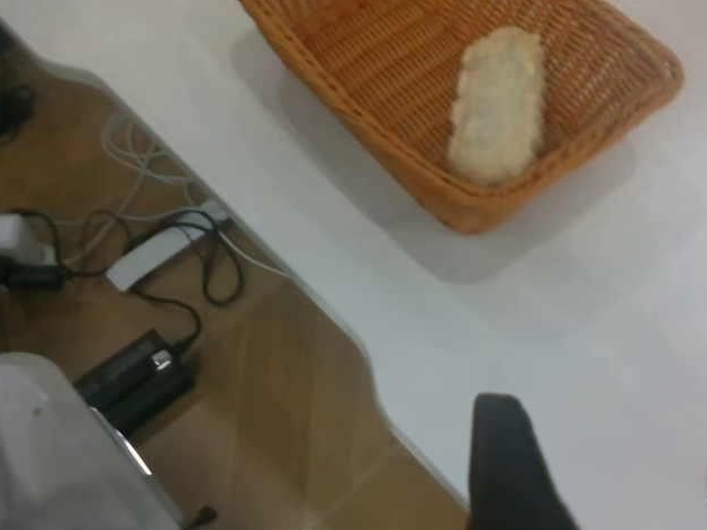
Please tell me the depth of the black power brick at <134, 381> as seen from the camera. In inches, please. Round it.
Its depth is about 46 inches.
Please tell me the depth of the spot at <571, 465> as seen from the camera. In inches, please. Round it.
Its depth is about 16 inches.
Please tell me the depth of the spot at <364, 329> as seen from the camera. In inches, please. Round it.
Its depth is about 18 inches.
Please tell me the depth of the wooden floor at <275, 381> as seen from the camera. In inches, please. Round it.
Its depth is about 49 inches.
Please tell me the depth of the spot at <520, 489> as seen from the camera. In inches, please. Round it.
Its depth is about 4 inches.
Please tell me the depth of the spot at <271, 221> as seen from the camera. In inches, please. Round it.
Its depth is about 19 inches.
